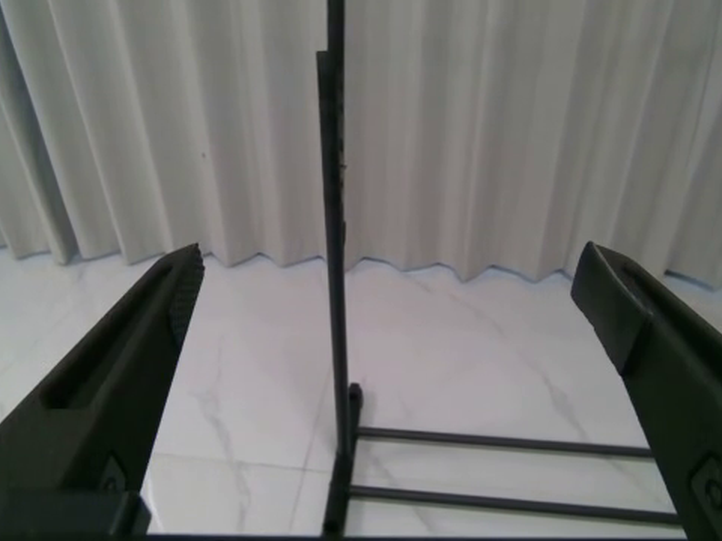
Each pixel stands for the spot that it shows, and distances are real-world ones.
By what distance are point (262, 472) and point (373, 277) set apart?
76.0 centimetres

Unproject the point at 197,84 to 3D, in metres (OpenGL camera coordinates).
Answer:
(-0.448, 0.509, -1.327)

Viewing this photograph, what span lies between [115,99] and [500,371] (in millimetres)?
1294

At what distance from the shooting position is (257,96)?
133.8 centimetres

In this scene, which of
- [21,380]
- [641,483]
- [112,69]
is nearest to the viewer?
[641,483]

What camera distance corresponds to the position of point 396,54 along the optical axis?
1283 mm

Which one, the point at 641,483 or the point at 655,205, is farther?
the point at 655,205

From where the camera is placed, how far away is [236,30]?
4.213 ft

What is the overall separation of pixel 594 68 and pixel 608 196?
346mm

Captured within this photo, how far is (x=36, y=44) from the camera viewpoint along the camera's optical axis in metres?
1.300

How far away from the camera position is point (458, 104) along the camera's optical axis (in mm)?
1329

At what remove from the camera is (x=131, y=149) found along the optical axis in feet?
4.802

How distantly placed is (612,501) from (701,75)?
1.028m

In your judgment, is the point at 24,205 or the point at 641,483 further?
the point at 24,205

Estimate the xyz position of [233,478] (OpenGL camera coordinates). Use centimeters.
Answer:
(-23.9, -39.3, -90.6)

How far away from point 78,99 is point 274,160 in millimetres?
574

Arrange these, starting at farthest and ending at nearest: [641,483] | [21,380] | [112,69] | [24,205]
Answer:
[24,205]
[112,69]
[21,380]
[641,483]

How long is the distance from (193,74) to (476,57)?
0.755 meters

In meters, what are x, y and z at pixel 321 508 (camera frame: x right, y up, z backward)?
(-0.071, -0.423, -0.855)

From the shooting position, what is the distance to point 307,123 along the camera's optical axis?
4.516 feet

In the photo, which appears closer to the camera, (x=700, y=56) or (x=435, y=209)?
(x=700, y=56)

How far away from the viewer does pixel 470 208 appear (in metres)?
1.436

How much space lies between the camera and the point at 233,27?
4.199 feet
